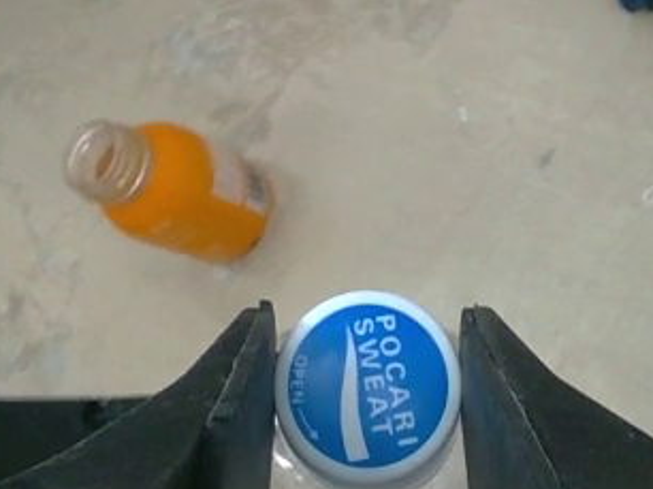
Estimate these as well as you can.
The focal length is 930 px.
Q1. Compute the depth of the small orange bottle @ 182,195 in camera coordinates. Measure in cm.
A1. 46.1 centimetres

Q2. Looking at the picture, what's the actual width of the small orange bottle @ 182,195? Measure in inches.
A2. 2.4 inches

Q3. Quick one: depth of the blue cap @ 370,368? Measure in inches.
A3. 5.7 inches

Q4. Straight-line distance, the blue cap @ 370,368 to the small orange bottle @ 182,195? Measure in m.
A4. 0.330 metres

